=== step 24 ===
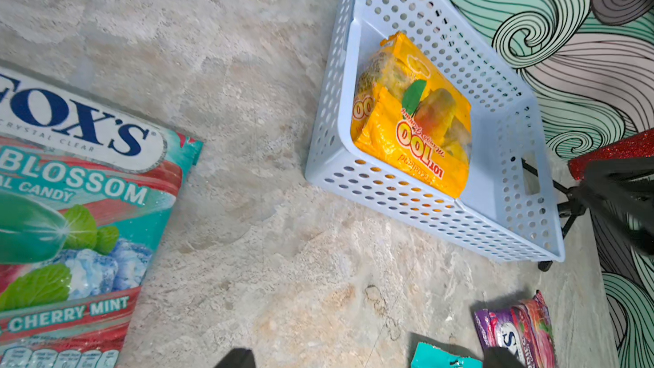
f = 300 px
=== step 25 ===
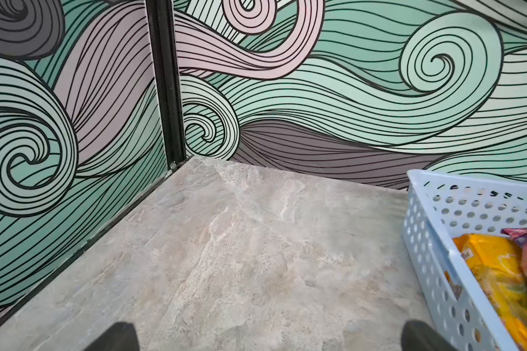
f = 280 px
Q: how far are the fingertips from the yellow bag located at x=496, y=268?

Around 24.6 cm

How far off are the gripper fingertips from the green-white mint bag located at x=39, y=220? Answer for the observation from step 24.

Around 17.5 cm

